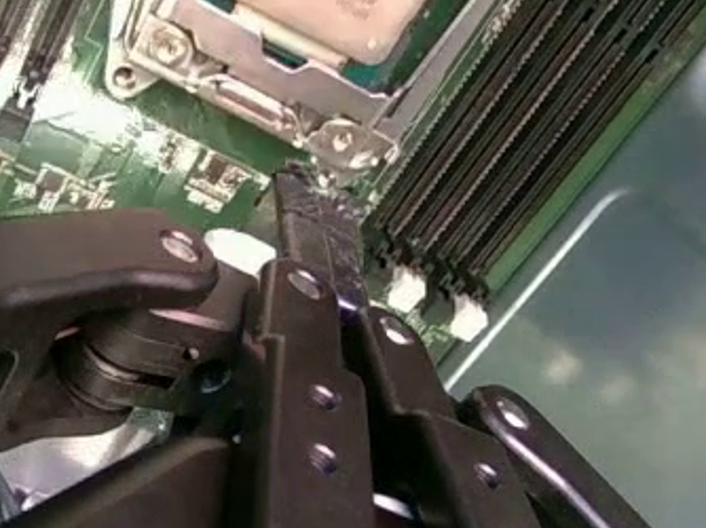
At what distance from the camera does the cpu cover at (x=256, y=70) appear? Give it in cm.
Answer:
Close to 19.0 cm.
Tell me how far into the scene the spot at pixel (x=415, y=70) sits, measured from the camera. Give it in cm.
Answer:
I'd estimate 20.0 cm.
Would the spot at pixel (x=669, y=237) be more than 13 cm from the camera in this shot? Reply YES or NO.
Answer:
YES
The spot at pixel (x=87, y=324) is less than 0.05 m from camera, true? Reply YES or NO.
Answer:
NO
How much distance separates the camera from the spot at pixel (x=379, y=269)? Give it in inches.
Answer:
The spot at pixel (x=379, y=269) sits about 8.4 in away.
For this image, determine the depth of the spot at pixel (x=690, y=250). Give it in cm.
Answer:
About 19.6 cm.
